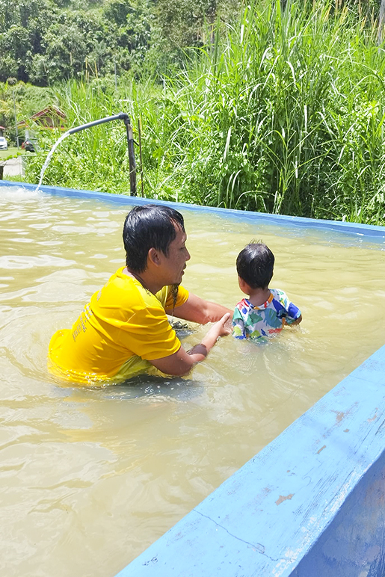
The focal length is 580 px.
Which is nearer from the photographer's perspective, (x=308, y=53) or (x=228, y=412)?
(x=228, y=412)

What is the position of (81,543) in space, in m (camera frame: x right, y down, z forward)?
(-0.30, 0.69, 1.57)

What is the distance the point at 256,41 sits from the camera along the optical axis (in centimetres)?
587

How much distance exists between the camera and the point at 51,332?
3.25 meters

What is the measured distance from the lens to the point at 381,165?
217 inches

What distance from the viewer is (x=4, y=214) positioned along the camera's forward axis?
21.0 ft

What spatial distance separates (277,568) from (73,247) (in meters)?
4.20

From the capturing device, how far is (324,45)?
5.92 metres

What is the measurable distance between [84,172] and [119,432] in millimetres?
7377

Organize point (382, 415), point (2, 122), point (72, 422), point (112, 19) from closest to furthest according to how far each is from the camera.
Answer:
point (382, 415) < point (72, 422) < point (2, 122) < point (112, 19)

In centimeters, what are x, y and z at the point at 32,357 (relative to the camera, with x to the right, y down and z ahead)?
(-79, 34, 291)

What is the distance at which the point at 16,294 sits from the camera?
12.6 feet

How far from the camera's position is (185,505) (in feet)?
5.60

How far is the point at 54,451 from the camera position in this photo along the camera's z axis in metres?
2.05

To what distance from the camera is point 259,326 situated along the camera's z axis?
3.02 meters

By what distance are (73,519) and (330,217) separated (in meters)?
4.92

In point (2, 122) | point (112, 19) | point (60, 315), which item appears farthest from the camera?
point (112, 19)

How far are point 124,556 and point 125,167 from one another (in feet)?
25.1

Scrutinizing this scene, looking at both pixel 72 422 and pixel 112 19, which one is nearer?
pixel 72 422

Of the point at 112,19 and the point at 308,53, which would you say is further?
the point at 112,19

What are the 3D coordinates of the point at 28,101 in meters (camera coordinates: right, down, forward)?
(-11.46, -13.05, 41.76)

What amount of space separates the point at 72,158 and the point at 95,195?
259 centimetres

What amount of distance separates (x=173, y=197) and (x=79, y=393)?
481 centimetres
